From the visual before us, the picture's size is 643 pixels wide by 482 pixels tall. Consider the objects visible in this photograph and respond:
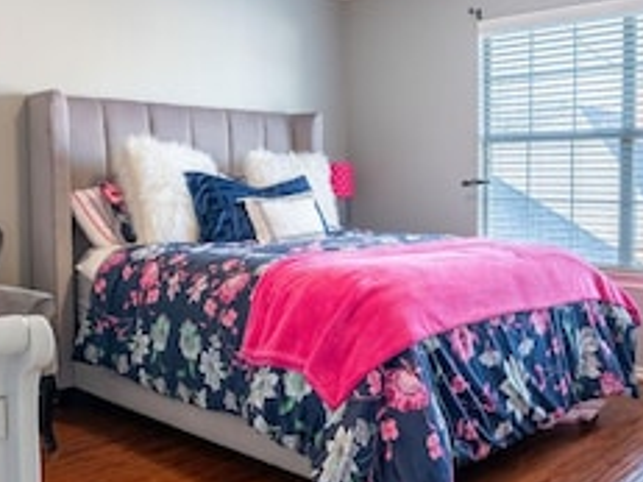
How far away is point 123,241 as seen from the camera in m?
3.55

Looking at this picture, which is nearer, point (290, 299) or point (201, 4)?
point (290, 299)

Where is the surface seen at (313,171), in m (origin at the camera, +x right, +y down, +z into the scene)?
(-0.03, -0.40, 4.19)

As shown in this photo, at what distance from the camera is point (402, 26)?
4.65 metres

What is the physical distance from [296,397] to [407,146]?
266 centimetres

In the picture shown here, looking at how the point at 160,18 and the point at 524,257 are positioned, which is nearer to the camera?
the point at 524,257

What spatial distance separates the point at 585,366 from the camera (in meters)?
2.98

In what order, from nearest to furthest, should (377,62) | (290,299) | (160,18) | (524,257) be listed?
(290,299), (524,257), (160,18), (377,62)

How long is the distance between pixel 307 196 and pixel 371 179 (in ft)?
3.87

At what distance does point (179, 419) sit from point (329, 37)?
9.42ft

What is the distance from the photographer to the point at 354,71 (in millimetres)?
4946

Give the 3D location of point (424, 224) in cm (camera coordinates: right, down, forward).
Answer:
(65, -11, 464)

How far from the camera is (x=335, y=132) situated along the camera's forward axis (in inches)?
196

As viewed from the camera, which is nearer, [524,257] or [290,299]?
[290,299]

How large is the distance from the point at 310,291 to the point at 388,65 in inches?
108

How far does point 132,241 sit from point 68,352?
1.90ft

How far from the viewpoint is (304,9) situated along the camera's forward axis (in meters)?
4.73

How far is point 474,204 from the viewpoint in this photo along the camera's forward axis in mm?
4392

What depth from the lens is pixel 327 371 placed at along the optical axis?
2.19 metres

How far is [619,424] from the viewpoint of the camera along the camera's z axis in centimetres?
315

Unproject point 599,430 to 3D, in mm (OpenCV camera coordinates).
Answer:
(1157, 773, 3082)

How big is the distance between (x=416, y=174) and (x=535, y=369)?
214 centimetres

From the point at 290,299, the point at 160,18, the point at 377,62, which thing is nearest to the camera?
the point at 290,299
